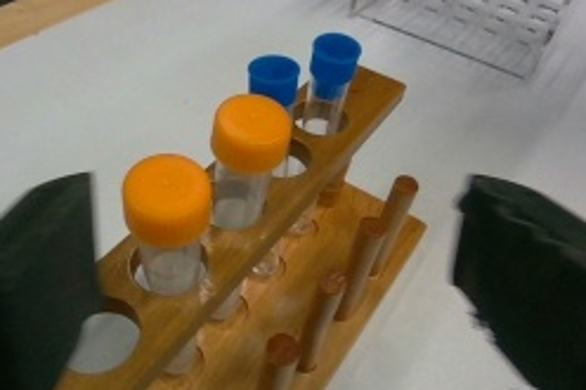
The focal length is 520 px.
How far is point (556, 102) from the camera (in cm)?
36.6
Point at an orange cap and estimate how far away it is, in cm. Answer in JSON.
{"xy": [168, 185], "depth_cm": 11.8}
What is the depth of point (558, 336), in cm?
6.9
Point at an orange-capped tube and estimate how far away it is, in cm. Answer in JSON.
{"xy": [251, 128], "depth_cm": 13.4}
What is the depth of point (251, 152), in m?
0.134
